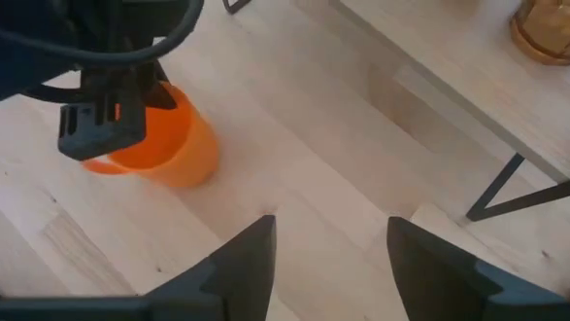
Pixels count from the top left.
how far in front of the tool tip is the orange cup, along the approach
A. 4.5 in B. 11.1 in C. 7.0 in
C. 7.0 in
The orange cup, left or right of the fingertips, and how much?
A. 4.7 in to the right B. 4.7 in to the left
B. 4.7 in to the left
